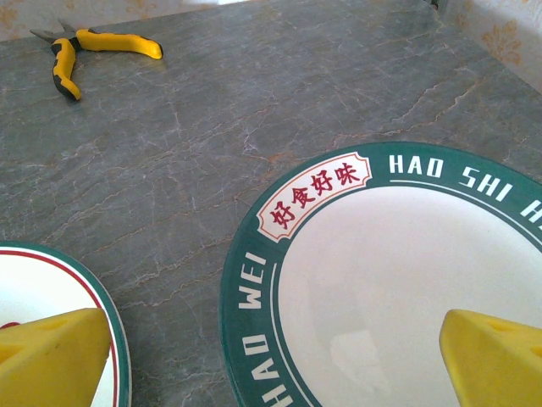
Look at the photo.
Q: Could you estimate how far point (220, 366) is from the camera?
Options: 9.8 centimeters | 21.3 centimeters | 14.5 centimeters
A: 14.5 centimeters
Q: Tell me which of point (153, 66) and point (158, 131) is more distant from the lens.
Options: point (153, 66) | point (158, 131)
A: point (153, 66)
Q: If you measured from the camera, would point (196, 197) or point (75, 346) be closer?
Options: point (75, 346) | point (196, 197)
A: point (75, 346)
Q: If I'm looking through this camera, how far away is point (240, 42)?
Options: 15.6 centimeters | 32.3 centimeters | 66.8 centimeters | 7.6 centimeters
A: 32.3 centimeters
